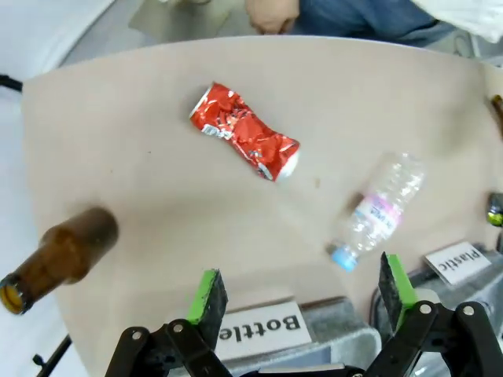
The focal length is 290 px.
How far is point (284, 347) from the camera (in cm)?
28.8
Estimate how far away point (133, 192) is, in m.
0.319
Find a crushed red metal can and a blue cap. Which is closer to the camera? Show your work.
Crushed red metal can: at (245, 143), depth: about 30.0 cm
Blue cap: at (344, 258), depth: about 33.4 cm
Compare the depths: 30.0 < 33.4
Closer: crushed red metal can
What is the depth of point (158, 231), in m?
0.329
